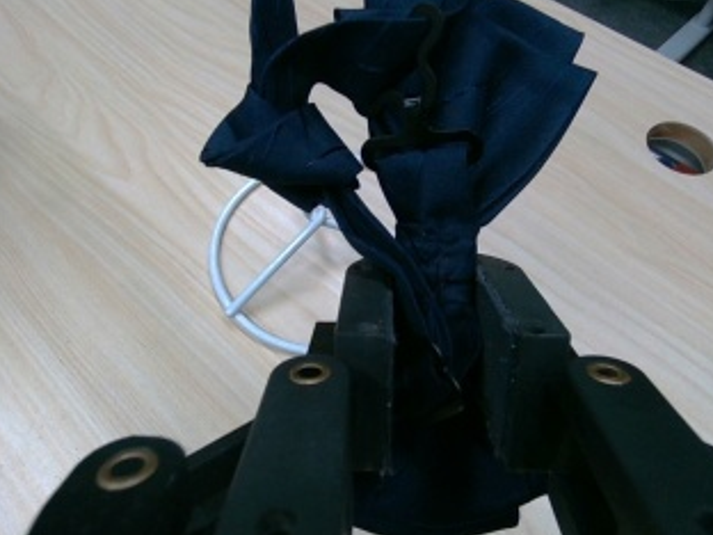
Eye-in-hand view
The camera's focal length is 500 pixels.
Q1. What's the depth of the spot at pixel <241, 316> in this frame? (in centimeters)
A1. It's 26.9 centimeters away.

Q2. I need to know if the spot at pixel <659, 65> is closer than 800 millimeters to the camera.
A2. yes

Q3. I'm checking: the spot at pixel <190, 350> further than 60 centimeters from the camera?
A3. no

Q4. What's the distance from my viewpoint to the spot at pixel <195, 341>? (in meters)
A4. Somewhere near 0.267 meters.

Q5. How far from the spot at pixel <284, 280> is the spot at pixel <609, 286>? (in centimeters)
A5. Estimated: 18.7 centimeters.

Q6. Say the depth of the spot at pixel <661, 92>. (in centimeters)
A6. Around 35.8 centimeters.

